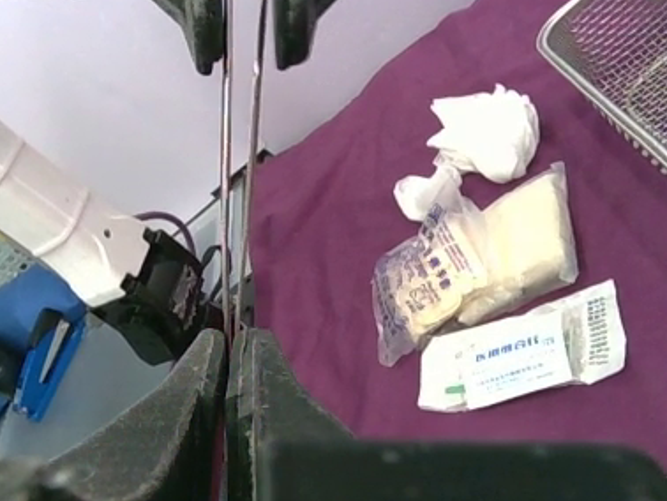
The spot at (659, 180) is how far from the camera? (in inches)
16.8
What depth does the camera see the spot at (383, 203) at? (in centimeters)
60.8
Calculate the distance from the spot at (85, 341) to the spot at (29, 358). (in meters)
0.077
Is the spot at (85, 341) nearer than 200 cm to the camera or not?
Yes.
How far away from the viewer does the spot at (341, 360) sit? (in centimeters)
52.2
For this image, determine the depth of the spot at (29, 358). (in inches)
35.2
